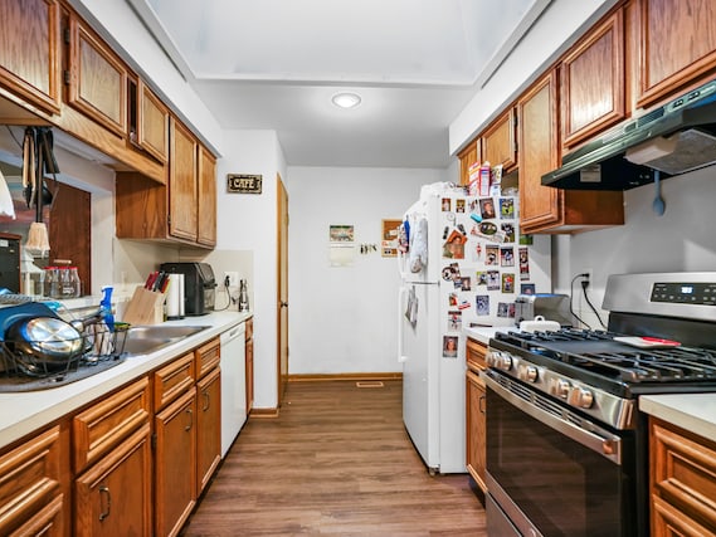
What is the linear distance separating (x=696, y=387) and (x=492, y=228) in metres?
1.29

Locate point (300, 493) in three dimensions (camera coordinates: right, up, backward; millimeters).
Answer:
(-308, -1187, -1994)

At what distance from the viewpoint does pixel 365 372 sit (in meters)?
4.19

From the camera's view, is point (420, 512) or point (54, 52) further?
point (420, 512)

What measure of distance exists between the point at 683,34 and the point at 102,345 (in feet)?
7.19

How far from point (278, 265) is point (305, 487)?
173 centimetres

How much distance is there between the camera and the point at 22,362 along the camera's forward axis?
99 cm

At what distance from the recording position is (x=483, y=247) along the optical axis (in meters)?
2.13

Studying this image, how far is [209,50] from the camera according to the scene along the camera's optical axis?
2146 millimetres

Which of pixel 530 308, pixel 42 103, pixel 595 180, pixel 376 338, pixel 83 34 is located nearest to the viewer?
pixel 42 103

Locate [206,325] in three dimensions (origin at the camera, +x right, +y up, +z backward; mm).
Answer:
(-891, -333, -2199)

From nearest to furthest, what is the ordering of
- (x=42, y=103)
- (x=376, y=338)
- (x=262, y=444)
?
(x=42, y=103) → (x=262, y=444) → (x=376, y=338)

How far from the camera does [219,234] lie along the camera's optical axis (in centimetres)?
311

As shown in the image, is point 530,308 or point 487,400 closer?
point 487,400

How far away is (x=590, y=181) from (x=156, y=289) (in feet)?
8.17

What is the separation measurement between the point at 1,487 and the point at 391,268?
373cm

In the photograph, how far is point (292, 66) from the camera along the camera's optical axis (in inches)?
87.6

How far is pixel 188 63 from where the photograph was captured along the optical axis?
82.4 inches

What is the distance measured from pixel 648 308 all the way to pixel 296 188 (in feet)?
11.0

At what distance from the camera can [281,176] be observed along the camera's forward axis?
3523 mm

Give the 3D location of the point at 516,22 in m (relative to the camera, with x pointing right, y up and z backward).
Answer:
(0.74, 1.16, -1.83)

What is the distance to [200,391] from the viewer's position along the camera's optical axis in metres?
1.81

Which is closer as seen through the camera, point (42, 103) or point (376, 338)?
point (42, 103)
